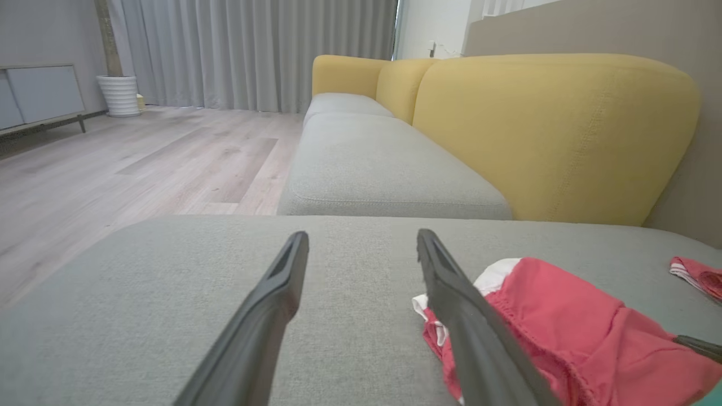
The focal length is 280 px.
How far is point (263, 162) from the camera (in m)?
1.77
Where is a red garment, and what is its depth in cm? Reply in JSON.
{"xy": [610, 361], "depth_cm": 18.1}
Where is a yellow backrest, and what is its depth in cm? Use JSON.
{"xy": [570, 126], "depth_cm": 57.0}
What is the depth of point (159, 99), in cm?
327.6
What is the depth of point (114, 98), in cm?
251.7
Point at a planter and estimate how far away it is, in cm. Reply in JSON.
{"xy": [119, 88], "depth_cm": 249.6}
